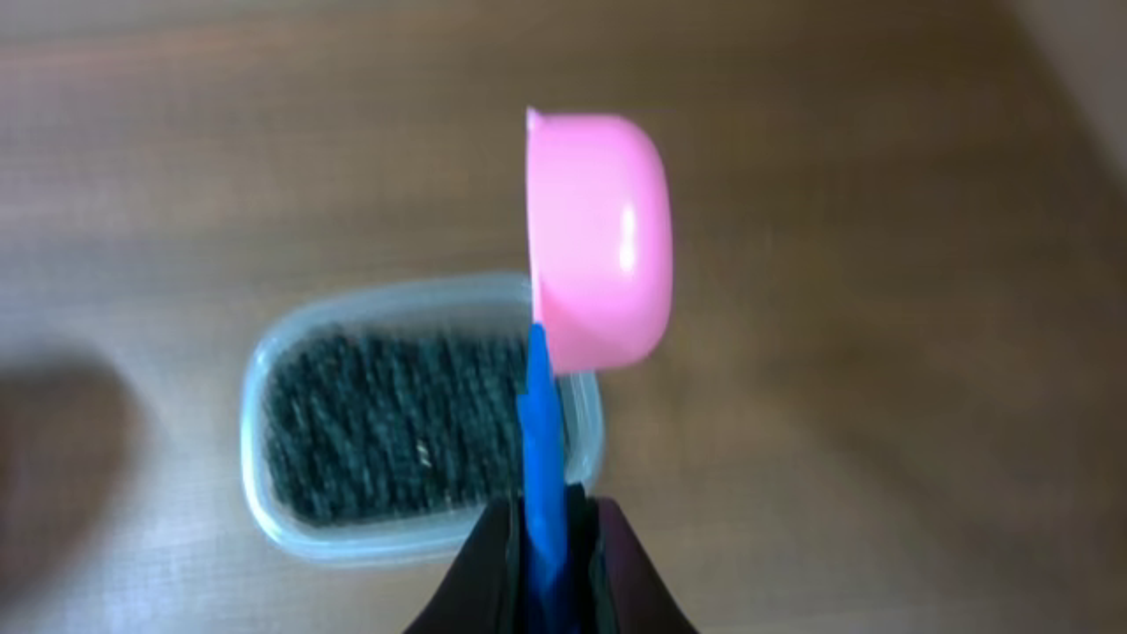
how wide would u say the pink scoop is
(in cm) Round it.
I'd put it at 3 cm.
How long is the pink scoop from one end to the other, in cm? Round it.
About 6 cm, I think.
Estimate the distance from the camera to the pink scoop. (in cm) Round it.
About 13 cm.
